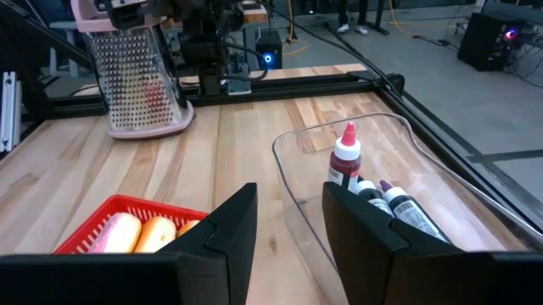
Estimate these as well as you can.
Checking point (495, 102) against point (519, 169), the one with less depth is point (519, 169).
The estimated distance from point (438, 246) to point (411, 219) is 27 cm.
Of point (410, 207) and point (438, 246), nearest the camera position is point (438, 246).
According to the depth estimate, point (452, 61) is 304 cm from the camera.
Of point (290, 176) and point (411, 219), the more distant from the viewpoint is point (290, 176).
